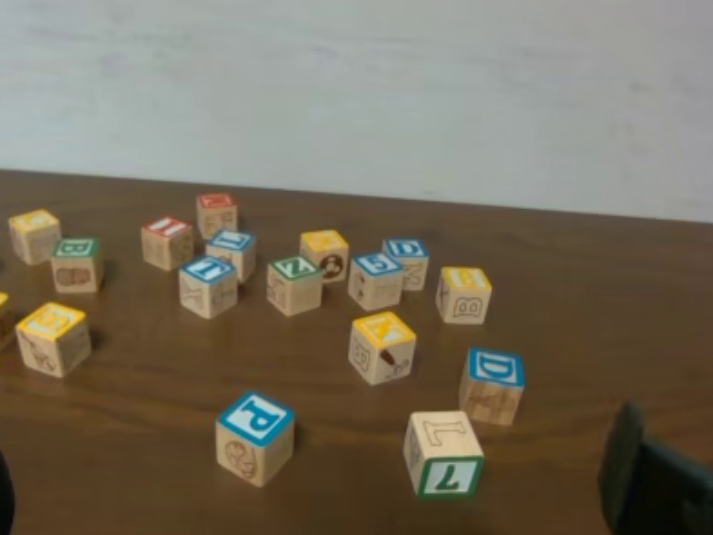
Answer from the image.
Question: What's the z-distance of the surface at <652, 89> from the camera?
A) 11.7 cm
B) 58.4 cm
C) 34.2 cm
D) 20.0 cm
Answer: B)

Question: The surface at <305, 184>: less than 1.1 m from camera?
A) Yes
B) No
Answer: A)

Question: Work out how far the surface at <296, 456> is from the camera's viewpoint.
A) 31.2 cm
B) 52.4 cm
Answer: A)

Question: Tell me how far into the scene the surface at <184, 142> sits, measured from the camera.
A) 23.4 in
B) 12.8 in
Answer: A)

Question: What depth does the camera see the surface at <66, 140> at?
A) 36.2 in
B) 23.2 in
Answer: B)

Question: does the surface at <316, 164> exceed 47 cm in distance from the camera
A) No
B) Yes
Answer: B)

